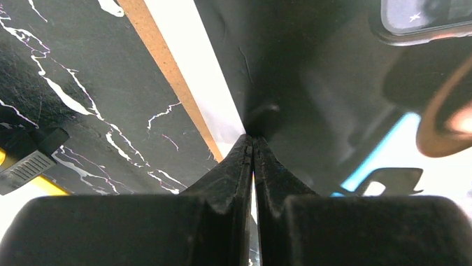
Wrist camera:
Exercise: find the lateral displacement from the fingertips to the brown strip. Left: 3.9 centimeters
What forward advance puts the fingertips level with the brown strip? Approximately 1.3 centimeters
